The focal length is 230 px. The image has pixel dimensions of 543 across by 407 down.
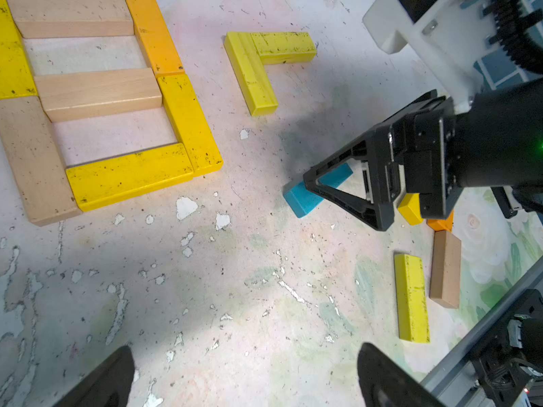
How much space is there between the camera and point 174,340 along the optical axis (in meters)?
0.16

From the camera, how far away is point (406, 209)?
0.31 metres

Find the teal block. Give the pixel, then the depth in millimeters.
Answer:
(303, 202), 227 millimeters

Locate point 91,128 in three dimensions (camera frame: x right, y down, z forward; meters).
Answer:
(-0.151, -0.059, 0.178)

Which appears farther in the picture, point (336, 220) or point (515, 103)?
point (336, 220)

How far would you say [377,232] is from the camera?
0.29 meters

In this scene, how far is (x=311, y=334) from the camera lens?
0.709ft

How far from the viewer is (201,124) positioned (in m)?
0.21

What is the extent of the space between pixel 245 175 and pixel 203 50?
0.14 metres

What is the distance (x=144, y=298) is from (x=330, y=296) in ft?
0.58

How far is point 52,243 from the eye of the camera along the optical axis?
0.478 feet

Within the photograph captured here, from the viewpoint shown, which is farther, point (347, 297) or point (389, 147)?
point (347, 297)

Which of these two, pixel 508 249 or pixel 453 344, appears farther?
pixel 508 249

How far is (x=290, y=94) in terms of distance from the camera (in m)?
0.29

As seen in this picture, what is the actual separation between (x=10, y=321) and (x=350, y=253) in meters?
0.29

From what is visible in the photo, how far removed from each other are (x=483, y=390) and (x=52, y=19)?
1.881 ft

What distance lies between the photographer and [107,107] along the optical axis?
180 millimetres

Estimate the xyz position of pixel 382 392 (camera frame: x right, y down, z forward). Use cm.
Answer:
(3.7, 5.9, 7.8)
